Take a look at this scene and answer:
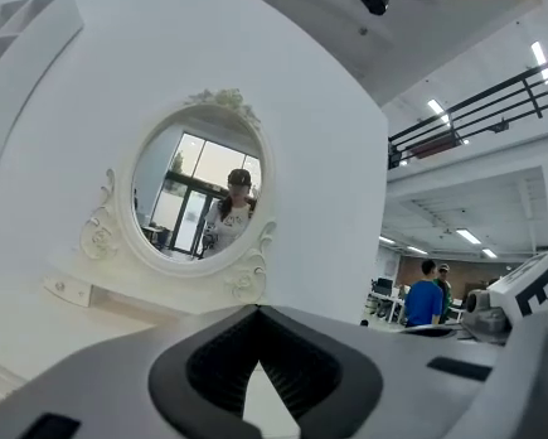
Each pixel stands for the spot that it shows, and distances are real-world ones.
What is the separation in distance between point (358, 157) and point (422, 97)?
4.691 meters

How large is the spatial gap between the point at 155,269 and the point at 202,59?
0.836 metres

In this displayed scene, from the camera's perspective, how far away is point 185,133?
2.019 ft

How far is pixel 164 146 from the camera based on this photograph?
23.11 inches

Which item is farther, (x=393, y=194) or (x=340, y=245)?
(x=393, y=194)

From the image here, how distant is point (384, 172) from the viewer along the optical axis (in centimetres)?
98.7

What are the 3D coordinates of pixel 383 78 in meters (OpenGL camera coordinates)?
(2.554, 3.169, -3.437)

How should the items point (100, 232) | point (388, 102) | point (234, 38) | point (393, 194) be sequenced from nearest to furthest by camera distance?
1. point (100, 232)
2. point (234, 38)
3. point (393, 194)
4. point (388, 102)

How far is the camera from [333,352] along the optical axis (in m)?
0.059

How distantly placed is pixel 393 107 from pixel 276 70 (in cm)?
487.0

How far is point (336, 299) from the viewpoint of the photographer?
2.638 feet

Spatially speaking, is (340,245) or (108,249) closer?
(108,249)

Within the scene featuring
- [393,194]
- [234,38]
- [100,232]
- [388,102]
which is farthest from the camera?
[388,102]

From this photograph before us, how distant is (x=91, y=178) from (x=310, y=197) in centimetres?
81.0

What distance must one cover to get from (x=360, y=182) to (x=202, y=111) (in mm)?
781

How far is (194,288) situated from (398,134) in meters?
4.409

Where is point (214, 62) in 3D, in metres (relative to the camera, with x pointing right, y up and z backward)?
(-0.240, 0.661, -0.635)

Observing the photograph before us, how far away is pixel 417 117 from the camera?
153.09 inches

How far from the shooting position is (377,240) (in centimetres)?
92.8

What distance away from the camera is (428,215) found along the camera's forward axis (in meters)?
3.525

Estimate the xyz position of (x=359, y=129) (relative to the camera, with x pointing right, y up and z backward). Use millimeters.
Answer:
(467, 482, -928)

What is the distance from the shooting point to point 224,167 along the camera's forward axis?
0.662m

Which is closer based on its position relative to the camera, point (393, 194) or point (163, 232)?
point (163, 232)
